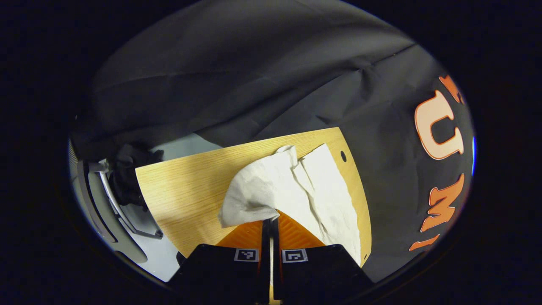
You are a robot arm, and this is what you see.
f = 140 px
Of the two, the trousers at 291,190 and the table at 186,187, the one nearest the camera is the table.
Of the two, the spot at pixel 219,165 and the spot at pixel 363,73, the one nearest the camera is the spot at pixel 219,165.
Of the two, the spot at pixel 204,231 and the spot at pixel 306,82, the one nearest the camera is the spot at pixel 204,231.
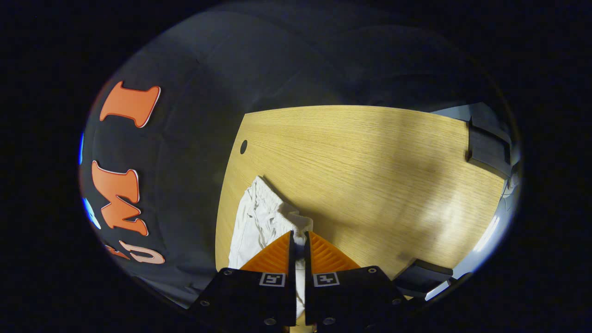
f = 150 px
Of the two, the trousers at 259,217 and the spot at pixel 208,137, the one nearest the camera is the trousers at 259,217.
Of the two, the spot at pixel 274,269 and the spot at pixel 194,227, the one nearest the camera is the spot at pixel 274,269.
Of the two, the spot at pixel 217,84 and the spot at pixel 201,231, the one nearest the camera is the spot at pixel 217,84.
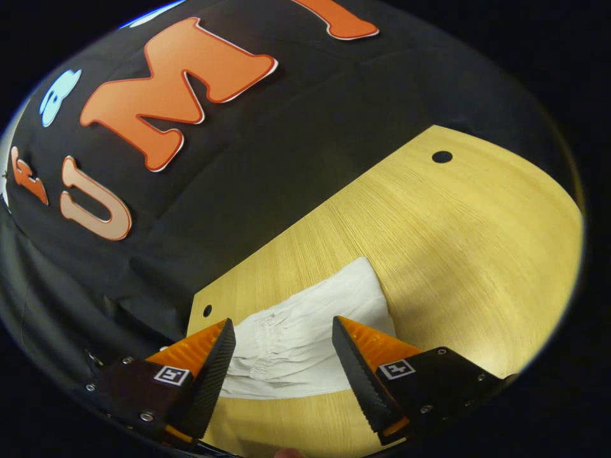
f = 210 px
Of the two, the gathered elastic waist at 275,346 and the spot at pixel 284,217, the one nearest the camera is the gathered elastic waist at 275,346.
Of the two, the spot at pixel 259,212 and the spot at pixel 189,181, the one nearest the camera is the spot at pixel 189,181.
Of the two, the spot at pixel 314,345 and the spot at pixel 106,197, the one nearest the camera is the spot at pixel 314,345.
